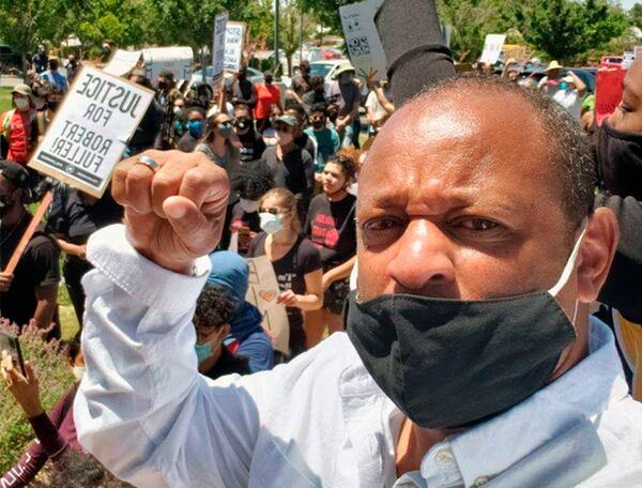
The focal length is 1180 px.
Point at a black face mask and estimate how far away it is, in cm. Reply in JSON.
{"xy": [459, 350], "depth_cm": 83.0}
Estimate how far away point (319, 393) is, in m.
0.934
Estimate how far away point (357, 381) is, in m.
0.921
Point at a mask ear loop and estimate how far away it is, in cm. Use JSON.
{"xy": [569, 262], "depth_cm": 84.6}
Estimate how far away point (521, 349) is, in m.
0.827
